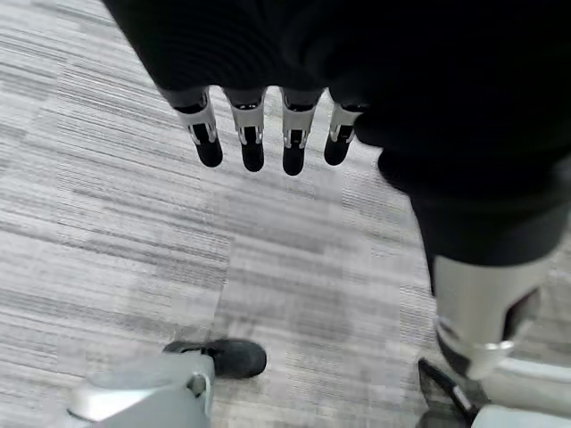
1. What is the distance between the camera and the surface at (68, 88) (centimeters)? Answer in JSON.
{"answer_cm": 62.2}
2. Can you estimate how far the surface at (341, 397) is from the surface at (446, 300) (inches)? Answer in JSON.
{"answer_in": 22.7}
